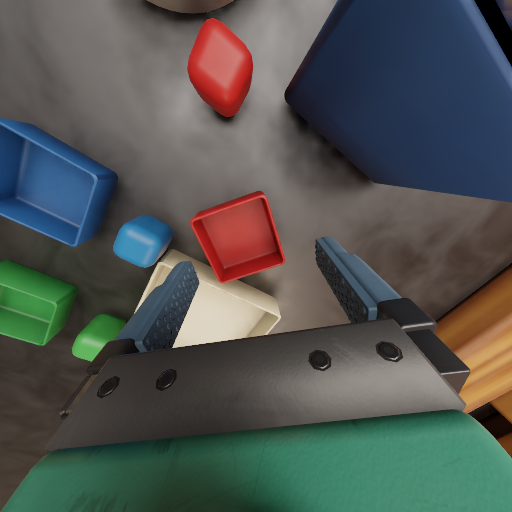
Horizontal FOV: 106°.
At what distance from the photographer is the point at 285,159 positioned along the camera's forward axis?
174 mm

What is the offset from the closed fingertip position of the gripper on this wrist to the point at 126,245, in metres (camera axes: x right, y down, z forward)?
(-0.102, -0.012, 0.031)

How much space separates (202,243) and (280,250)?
72 millimetres

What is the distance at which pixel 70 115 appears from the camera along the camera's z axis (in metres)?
0.150

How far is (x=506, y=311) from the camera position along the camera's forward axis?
22.4 cm

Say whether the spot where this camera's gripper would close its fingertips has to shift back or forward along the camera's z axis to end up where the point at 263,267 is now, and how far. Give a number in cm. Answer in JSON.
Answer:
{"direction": "forward", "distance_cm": 6.9}

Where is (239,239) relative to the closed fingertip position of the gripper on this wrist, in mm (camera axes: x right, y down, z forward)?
(-16, -21, 80)

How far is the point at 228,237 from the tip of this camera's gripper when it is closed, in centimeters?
8.6

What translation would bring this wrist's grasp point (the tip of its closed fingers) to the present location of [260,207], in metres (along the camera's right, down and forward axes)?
(0.006, -0.052, 0.067)

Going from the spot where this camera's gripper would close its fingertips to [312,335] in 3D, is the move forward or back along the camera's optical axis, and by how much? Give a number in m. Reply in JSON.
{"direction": "back", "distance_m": 0.074}

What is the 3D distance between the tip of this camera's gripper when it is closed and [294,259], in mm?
109

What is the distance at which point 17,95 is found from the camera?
0.469 ft

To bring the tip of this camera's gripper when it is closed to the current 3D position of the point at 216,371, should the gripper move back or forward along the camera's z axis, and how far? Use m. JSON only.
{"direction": "back", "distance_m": 0.078}

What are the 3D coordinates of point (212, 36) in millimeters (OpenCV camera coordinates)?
(-24, -120, 105)

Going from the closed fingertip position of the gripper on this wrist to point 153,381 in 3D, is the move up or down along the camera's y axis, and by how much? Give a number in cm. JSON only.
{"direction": "down", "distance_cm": 2.5}

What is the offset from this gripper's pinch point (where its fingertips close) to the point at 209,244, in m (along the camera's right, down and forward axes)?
(-0.046, -0.015, 0.071)

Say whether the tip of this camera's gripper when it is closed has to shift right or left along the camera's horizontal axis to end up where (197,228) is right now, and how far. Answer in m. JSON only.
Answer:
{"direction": "left", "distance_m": 0.052}

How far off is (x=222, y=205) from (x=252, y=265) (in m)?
0.068

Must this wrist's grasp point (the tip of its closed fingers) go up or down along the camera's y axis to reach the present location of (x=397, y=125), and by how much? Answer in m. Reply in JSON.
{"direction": "up", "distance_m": 0.069}

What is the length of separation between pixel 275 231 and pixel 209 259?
0.067 meters
